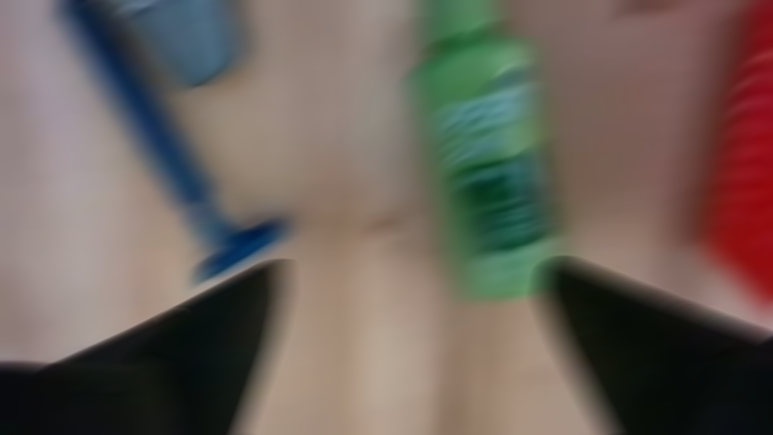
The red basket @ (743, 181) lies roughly 10.6 centimetres from the fingertips.
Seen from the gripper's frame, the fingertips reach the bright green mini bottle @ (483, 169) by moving 1.9 centimetres to the right, 2.8 centimetres up and 1.9 centimetres forward.
